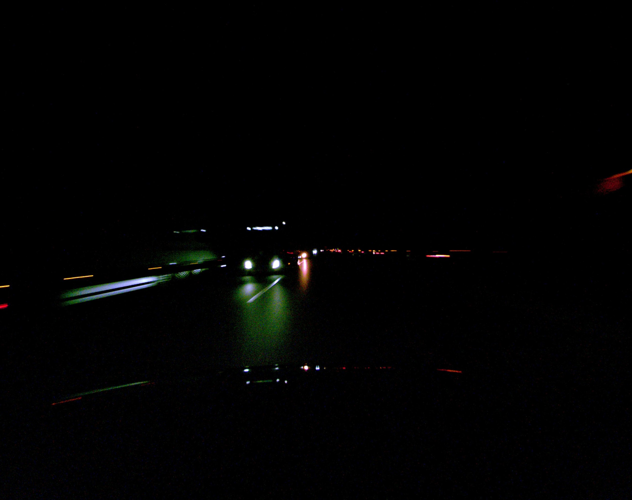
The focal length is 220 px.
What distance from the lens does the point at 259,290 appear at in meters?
9.64

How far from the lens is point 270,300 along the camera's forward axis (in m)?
7.62

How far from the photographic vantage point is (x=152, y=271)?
28.3 ft

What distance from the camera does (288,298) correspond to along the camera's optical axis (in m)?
7.86

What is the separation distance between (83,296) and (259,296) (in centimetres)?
475

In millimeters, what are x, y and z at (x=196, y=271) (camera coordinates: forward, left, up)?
(11545, 6283, -972)

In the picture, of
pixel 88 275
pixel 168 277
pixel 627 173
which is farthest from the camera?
pixel 627 173

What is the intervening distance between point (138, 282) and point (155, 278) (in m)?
0.79

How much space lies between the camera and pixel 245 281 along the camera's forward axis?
1275cm

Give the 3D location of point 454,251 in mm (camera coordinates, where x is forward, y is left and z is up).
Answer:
(42398, -26302, 150)

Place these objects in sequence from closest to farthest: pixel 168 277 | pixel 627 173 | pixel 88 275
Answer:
pixel 88 275 < pixel 168 277 < pixel 627 173

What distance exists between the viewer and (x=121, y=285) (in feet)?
28.3

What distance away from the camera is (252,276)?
15306mm

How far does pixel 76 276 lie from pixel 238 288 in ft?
17.7

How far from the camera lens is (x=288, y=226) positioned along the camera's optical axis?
19.3 meters

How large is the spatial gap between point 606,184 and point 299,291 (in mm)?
35956

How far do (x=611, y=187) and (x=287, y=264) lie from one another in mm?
32735

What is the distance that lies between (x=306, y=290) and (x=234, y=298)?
2768 mm

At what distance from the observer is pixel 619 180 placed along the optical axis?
2226cm

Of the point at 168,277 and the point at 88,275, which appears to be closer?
the point at 88,275

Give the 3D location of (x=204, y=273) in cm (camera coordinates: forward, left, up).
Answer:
(1248, 634, -116)
